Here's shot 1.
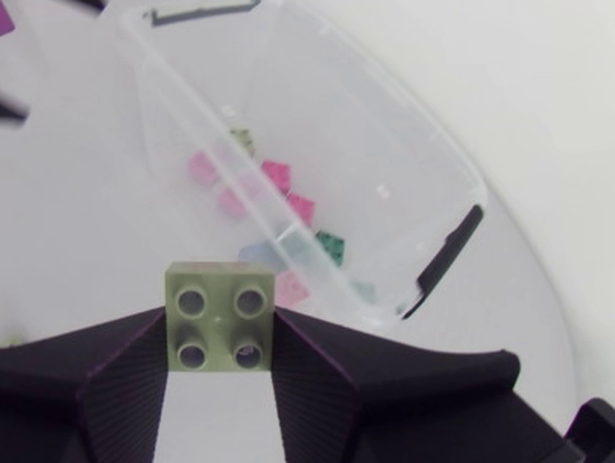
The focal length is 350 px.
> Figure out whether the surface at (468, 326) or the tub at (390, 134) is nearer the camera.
tub at (390, 134)
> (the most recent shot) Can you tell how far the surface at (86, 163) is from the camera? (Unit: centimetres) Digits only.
31.1
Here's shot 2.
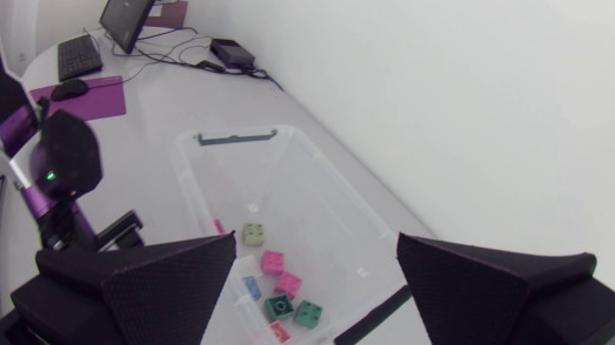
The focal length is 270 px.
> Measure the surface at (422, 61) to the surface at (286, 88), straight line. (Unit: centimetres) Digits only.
52.6
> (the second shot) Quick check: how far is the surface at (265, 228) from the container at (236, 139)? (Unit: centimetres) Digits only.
17.8
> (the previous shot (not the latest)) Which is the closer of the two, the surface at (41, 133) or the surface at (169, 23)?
surface at (169, 23)
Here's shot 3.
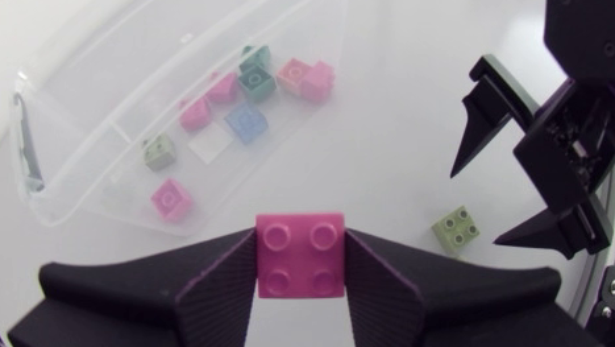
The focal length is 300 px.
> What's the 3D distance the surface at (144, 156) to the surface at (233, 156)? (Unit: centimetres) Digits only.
10.3
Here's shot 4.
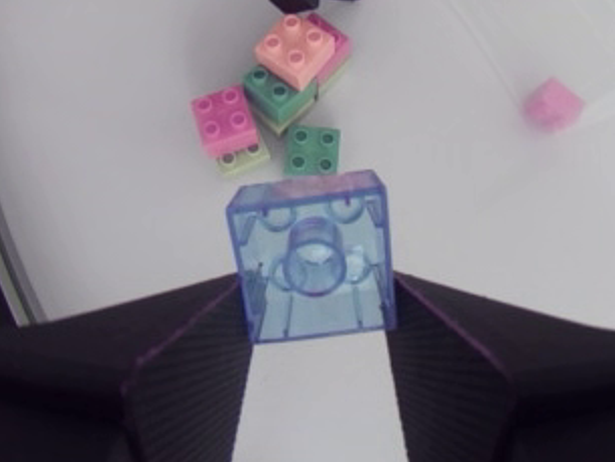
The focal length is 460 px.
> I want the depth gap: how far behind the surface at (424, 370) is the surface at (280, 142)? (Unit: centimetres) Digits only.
21.5
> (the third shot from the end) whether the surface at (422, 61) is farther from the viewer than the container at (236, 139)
yes
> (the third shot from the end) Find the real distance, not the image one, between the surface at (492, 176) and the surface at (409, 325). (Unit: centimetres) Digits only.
36.3
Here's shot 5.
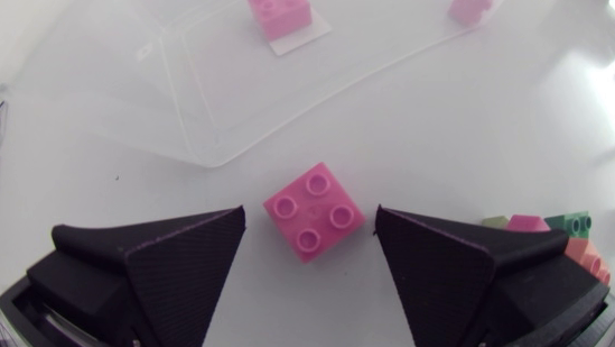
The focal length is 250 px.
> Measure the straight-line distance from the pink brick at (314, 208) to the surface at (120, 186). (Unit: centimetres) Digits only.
13.4
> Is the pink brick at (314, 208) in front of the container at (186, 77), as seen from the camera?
yes
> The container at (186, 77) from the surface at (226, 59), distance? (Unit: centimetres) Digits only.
3.1
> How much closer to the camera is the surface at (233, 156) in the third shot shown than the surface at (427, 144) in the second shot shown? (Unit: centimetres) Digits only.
35.5
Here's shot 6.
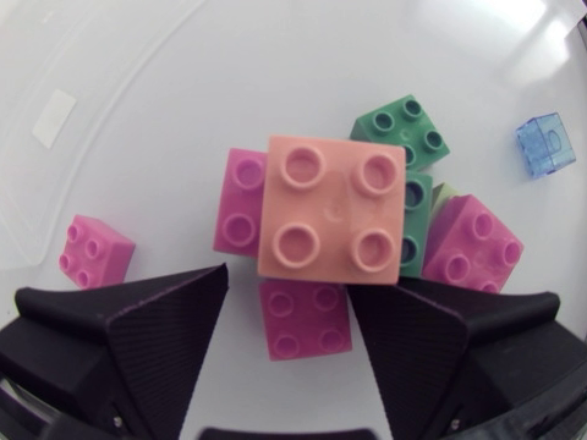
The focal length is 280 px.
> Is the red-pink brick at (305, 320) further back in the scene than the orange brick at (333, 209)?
yes
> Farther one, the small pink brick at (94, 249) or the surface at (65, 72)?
surface at (65, 72)
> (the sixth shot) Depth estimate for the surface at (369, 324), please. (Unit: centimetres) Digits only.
8.4
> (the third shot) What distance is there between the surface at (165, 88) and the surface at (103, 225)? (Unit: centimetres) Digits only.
25.3
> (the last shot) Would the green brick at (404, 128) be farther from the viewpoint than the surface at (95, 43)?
no
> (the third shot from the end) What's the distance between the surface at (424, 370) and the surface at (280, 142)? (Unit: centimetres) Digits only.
23.3
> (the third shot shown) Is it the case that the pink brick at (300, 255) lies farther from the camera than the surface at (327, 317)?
no
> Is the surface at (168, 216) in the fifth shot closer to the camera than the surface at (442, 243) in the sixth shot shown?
no
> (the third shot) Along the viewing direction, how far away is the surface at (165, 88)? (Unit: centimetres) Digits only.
12.3
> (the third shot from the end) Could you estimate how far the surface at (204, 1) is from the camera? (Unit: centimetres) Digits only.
29.9
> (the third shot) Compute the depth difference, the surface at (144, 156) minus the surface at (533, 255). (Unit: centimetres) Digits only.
-8.0
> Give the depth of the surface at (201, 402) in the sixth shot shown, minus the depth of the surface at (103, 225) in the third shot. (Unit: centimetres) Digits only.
-17.1
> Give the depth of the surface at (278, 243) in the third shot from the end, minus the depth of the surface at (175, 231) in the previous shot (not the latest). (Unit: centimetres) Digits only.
3.2
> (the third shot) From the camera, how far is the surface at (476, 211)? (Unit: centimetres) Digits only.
25.5
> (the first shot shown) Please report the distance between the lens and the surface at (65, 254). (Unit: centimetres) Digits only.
26.4
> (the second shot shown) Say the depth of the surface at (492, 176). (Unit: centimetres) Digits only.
49.0
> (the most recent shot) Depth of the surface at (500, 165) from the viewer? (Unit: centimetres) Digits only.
11.9
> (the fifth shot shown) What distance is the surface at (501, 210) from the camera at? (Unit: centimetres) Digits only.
10.7
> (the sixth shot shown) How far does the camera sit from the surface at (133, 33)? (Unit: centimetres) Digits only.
13.8
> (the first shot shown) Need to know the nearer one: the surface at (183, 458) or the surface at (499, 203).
surface at (183, 458)
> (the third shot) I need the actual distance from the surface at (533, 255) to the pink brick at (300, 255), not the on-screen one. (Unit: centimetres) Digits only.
26.9
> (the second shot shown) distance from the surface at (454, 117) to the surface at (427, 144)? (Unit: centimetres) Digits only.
9.7
